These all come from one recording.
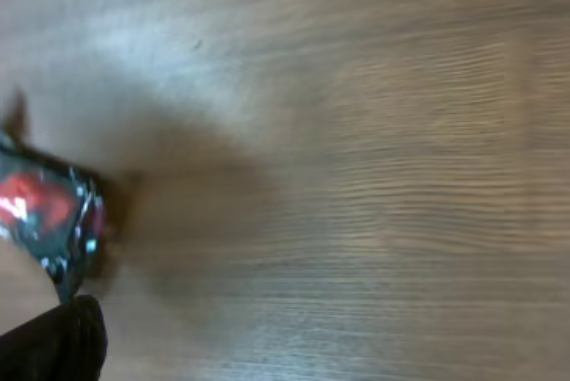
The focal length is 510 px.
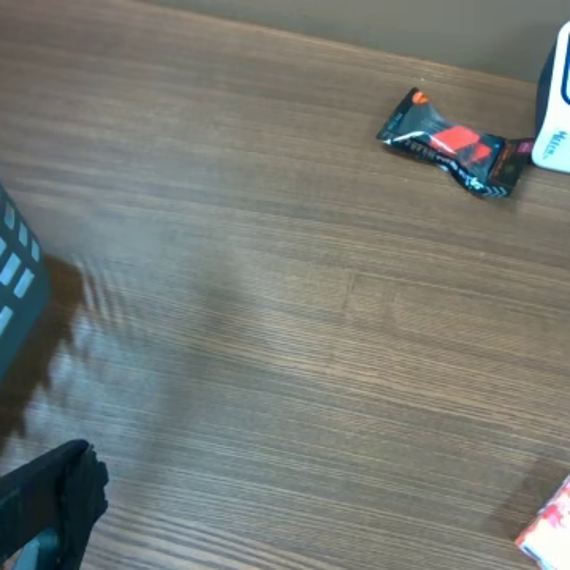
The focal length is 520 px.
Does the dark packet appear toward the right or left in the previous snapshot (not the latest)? left
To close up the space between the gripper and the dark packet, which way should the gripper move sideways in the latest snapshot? right
